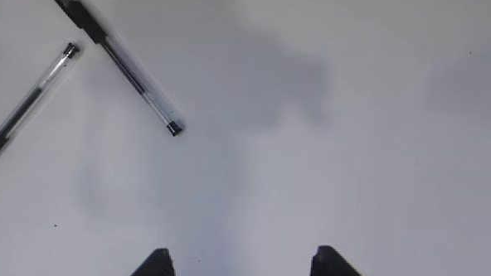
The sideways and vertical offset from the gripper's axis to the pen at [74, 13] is 11 cm left and 6 cm up.
